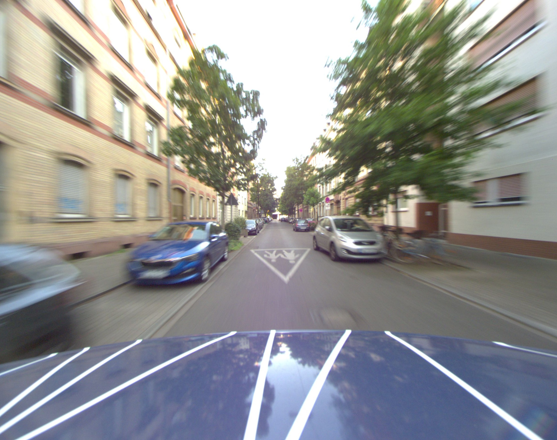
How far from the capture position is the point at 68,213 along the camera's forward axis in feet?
23.3

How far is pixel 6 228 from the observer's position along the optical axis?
5303 millimetres

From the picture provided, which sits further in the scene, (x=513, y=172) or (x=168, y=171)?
(x=168, y=171)

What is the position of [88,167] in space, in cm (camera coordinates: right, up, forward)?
(-672, 185, 766)

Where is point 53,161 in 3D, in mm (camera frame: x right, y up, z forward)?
(-6698, 1740, 6448)

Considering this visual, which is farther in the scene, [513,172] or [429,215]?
[429,215]

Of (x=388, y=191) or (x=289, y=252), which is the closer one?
(x=388, y=191)

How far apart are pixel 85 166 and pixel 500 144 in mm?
14941

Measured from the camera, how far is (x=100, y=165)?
325 inches

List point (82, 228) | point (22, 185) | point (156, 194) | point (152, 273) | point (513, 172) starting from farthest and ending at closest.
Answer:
point (156, 194)
point (513, 172)
point (82, 228)
point (22, 185)
point (152, 273)

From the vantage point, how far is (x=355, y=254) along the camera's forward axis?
705 centimetres

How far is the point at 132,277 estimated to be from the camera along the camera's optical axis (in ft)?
14.6

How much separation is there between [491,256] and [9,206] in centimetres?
1503

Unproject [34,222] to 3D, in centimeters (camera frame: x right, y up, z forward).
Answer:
(-666, -7, 589)

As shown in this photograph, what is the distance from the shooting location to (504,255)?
27.4ft

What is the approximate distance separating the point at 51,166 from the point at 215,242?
5.38 m

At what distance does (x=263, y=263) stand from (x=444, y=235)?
11361mm

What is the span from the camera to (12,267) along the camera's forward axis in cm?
175

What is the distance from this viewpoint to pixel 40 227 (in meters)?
6.05

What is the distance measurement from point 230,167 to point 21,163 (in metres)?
7.73

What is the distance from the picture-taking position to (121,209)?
9.64 m

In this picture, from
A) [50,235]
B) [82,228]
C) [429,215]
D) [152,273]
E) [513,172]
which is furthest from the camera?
[429,215]

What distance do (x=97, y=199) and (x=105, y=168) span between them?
4.24ft
